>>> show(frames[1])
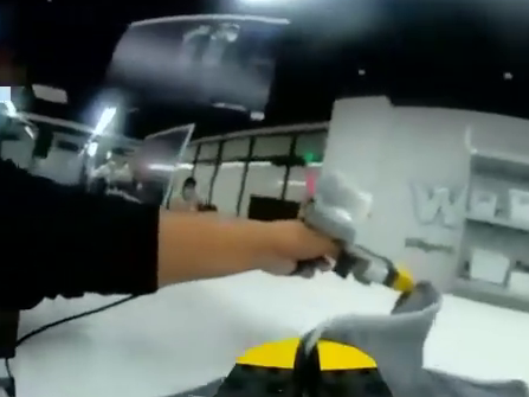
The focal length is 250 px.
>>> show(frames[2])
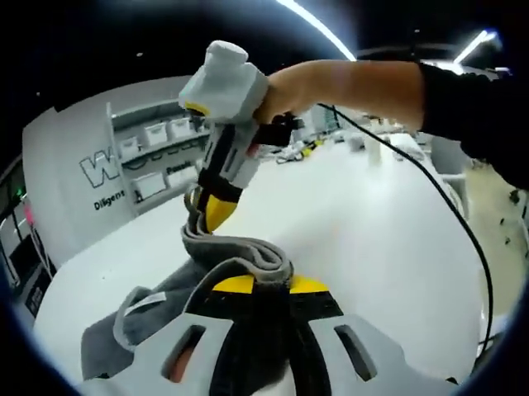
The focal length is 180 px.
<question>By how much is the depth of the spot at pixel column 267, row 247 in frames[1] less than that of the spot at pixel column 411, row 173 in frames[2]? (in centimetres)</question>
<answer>7.5</answer>
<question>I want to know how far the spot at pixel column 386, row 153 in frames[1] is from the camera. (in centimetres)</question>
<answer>263.1</answer>
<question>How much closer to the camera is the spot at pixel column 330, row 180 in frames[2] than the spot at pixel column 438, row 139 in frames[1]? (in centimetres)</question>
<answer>175.6</answer>
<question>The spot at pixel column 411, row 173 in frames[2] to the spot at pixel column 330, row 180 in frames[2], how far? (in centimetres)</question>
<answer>25.5</answer>
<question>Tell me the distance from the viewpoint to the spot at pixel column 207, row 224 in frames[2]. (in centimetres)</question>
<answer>18.7</answer>
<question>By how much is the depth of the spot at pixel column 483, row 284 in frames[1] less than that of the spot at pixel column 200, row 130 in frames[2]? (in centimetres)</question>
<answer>112.7</answer>
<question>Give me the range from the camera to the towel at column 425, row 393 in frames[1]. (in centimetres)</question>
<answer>19.2</answer>
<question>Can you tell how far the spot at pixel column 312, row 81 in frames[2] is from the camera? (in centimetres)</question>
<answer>15.9</answer>
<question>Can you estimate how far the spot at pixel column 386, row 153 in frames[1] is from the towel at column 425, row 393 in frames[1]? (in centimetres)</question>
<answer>282.7</answer>
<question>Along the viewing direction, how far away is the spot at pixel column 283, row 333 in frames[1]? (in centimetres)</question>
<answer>36.7</answer>
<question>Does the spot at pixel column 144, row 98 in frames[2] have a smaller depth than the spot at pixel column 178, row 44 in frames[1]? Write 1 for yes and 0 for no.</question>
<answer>0</answer>
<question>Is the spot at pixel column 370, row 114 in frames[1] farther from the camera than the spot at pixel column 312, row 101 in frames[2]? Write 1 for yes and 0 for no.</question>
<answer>1</answer>
